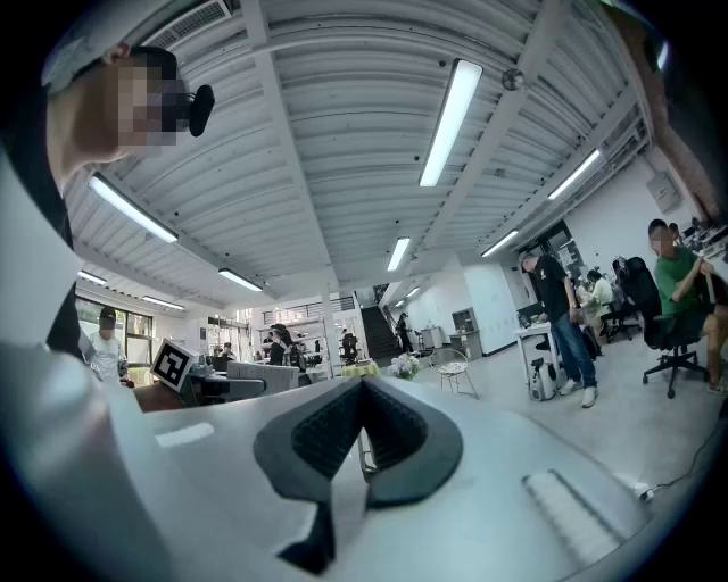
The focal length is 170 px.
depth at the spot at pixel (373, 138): 4.3 feet
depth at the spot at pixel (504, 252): 14.2 feet
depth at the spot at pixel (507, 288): 13.2 feet
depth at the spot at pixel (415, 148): 4.9 feet
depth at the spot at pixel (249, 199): 5.4 feet
